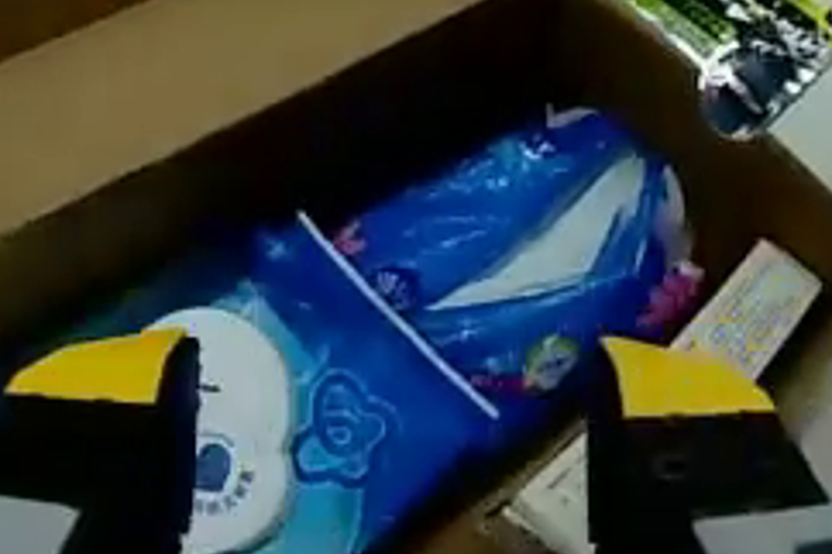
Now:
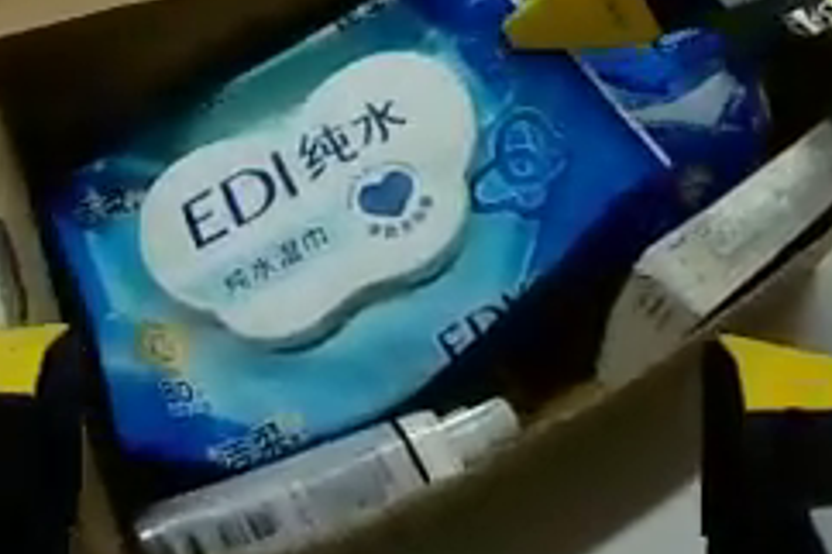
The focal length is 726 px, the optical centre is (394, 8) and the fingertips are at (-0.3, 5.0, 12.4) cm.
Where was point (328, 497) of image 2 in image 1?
out of view
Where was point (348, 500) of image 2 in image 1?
out of view
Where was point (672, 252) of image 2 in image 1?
[550, 491]
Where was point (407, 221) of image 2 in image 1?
[229, 497]
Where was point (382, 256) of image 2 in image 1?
[209, 532]
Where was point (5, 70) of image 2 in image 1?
out of view
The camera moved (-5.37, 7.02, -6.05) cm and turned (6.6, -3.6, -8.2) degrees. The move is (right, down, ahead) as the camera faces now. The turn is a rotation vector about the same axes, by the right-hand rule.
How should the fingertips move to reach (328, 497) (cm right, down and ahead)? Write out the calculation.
Match in image 1: out of view, so can't triangulate
Depth ≈ 15.7 cm
Right of the camera ≈ -1.7 cm
Down from the camera ≈ 12.7 cm
Offset = (right, down, depth) - fingertips = (-1.7, 12.7, 15.7) - (-0.3, 5.0, 12.4) = (-1.4, 7.7, 3.3) cm
If I closed now, would that point be between the fingertips? no
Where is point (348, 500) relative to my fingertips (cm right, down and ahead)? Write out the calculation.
Match in image 1: out of view, so can't triangulate
Depth ≈ 15.7 cm
Right of the camera ≈ -1.2 cm
Down from the camera ≈ 12.8 cm
Offset = (right, down, depth) - fingertips = (-1.2, 12.8, 15.7) - (-0.3, 5.0, 12.4) = (-0.9, 7.8, 3.3) cm
If I closed now, would that point be between the fingertips? no
